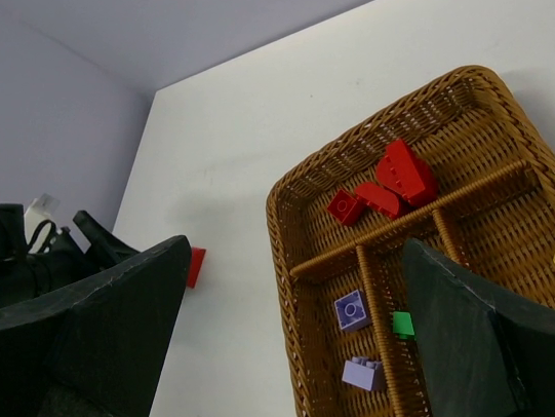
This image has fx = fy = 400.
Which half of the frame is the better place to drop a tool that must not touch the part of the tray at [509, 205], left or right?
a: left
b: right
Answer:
a
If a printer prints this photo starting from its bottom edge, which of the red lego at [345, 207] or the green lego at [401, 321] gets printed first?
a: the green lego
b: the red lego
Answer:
a
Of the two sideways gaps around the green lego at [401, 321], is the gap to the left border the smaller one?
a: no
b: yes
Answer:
a
